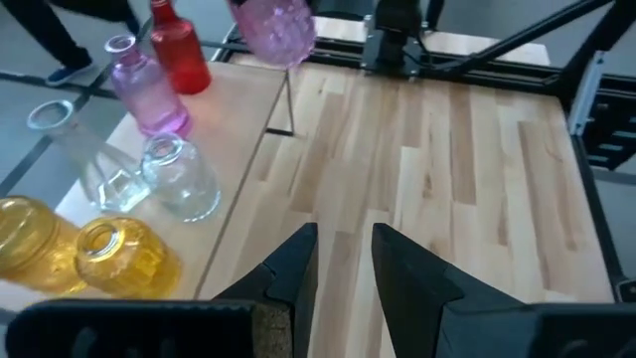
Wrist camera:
Input: What's the image-vertical offset of the red vase from the gripper's line in the wrist camera? In inches, please.
Output: Up: 3.5 inches
Input: How far from the camera would you say the red vase is? In inches, please.
Output: ~15.9 inches
Input: Should the jaws be shifted right to match up with the red vase?
Output: No
